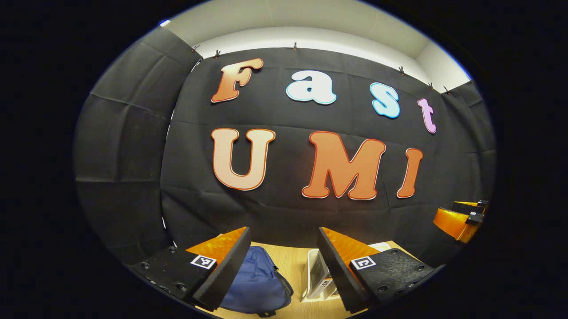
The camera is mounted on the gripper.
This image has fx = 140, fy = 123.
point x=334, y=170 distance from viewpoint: 0.565 m
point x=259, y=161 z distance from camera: 0.609 m
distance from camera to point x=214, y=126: 0.632 m
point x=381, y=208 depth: 0.527 m
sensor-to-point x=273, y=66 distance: 0.619 m
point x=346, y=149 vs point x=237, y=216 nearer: point x=346, y=149
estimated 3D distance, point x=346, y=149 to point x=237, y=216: 0.647 m
